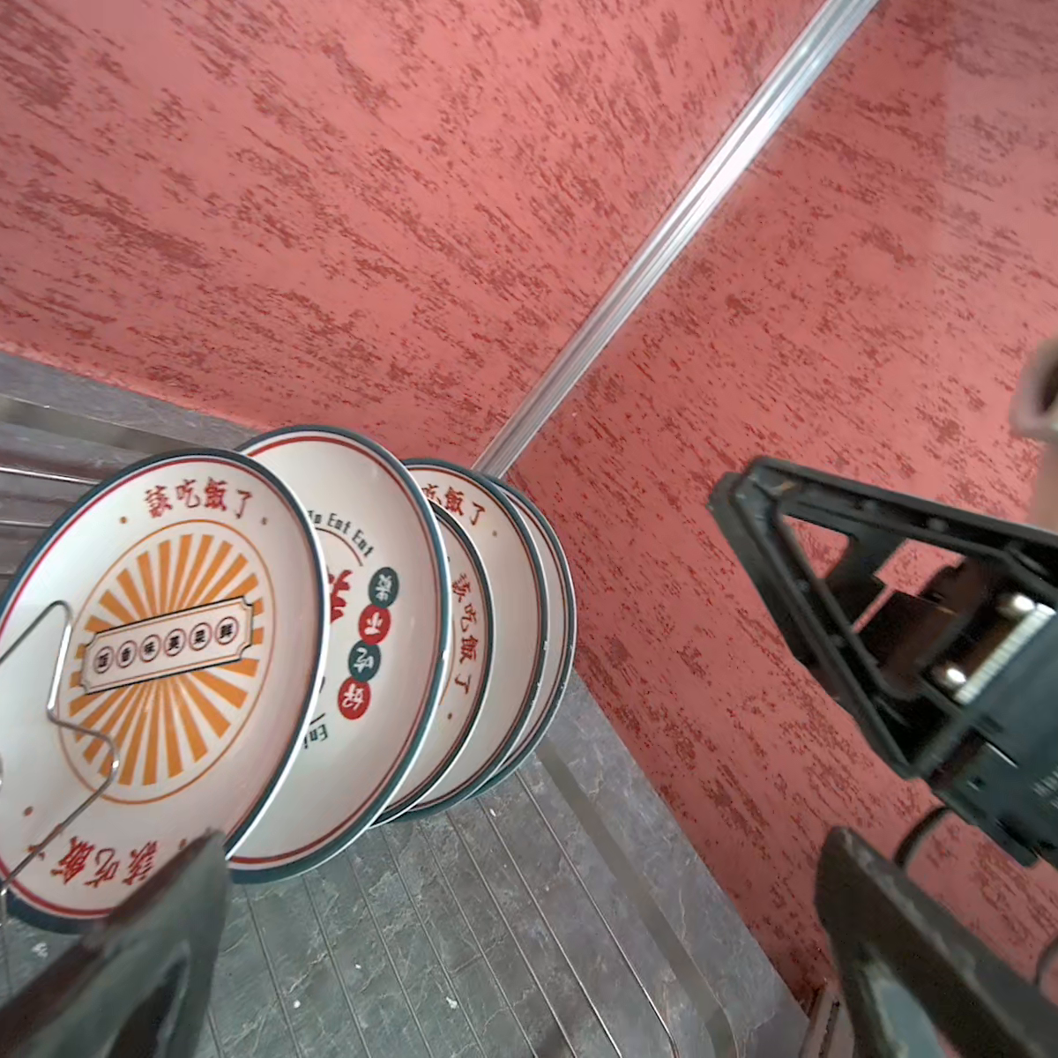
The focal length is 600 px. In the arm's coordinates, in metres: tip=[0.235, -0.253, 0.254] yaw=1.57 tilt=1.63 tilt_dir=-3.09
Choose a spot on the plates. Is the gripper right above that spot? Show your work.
Plates: pixel (158, 661)
Spot straight below the gripper: below the image
Error right in the image ≈ -0.077 m
Error up in the image ≈ 0.148 m
Image right, in the arm's axes = (cos(yaw), sin(yaw)) = (cos(1.57), sin(1.57)) = (0.001, 1.000)
Image up, in the arm's axes = (-sin(yaw), cos(yaw)) = (-1.000, 0.001)
Move = error right × image right + error up × image up = -0.077 × (0.001, 1.000) + 0.148 × (-1.000, 0.001) = (-0.148, -0.077) m
Goal = tip + move = (0.235, -0.253) + (-0.148, -0.077) = (0.087, -0.330) m
Distance to move = √((-0.148)² + (-0.077)²) = 0.167 m
Lined up (within 0.02 m)? 0.167 ≥ 0.02, so no
